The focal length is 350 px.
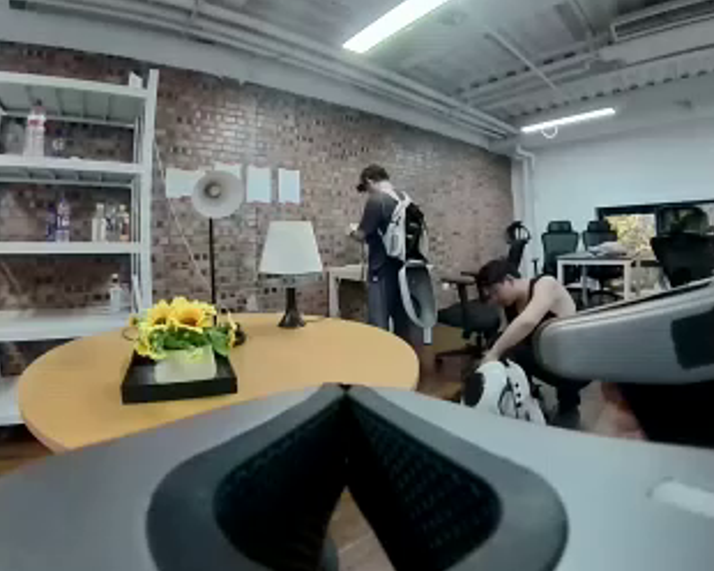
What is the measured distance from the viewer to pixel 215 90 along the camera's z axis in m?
2.277

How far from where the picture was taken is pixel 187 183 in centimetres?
226.1

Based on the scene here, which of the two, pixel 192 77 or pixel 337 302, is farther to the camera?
pixel 337 302

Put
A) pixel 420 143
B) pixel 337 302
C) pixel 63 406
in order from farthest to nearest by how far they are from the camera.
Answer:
pixel 420 143, pixel 337 302, pixel 63 406

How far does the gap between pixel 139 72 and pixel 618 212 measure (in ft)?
19.557

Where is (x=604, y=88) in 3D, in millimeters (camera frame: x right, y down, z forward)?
(3224, -2354, 3448)

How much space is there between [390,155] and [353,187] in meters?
0.671

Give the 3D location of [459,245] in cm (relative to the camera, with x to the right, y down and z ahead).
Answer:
(137.0, -51.2, 453.6)

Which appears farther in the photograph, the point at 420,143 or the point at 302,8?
the point at 420,143

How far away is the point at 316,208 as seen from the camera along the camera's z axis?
302.7cm

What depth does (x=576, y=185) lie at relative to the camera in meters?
4.641

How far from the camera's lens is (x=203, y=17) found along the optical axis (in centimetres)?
177.6

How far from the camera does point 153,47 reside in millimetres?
1902

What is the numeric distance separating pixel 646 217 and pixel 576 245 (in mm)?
1261

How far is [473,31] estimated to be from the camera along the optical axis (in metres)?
2.268

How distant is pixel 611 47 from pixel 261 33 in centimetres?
295.6

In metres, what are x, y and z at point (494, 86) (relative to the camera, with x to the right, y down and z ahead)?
(1.607, -2.213, 3.399)

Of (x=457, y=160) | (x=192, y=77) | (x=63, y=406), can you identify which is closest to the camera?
(x=63, y=406)

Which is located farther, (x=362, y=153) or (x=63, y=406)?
(x=362, y=153)

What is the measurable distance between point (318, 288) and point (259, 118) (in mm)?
1569

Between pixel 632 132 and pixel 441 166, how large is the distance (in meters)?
2.896

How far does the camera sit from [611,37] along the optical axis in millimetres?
2336

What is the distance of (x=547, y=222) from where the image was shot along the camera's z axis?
510.1 cm
